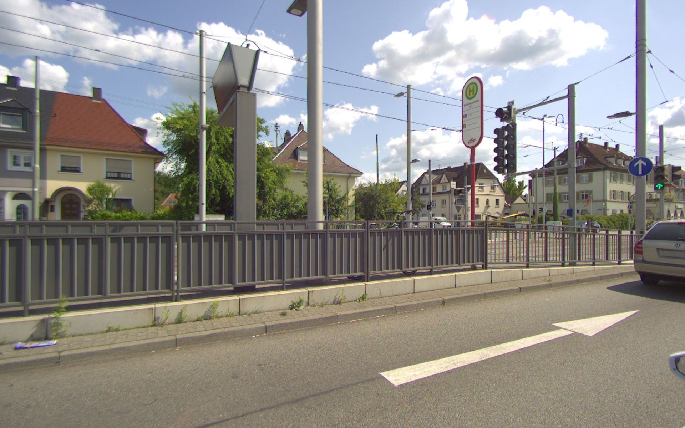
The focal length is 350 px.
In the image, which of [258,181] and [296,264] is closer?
[296,264]

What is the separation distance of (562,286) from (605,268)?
2730 mm

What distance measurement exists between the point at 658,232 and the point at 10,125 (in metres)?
34.5

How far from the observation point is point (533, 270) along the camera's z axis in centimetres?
778

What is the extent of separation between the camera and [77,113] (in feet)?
89.0

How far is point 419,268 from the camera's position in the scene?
265 inches

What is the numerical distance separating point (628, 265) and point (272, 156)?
30599 mm

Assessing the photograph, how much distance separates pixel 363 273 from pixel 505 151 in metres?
6.87

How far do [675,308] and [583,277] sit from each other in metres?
2.41

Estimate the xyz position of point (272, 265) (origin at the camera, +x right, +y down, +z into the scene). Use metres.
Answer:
(-1.03, 0.67, 5.00)

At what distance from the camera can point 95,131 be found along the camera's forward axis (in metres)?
26.6

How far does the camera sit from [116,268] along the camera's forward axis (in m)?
4.14

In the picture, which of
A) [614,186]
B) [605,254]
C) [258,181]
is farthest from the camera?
[614,186]

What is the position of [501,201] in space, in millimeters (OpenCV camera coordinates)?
(33172, -3116, 74536)

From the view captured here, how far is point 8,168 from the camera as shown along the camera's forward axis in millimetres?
23198

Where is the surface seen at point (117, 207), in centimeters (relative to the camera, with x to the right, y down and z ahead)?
(-1531, -57, 2368)

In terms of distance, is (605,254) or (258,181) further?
(258,181)

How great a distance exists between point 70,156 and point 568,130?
3001 cm

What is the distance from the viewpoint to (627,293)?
21.7 ft

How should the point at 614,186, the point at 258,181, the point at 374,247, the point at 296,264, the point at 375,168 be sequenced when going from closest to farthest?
the point at 296,264 < the point at 374,247 < the point at 258,181 < the point at 375,168 < the point at 614,186

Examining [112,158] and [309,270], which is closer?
[309,270]

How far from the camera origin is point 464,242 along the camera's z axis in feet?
22.8

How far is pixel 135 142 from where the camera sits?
89.8ft
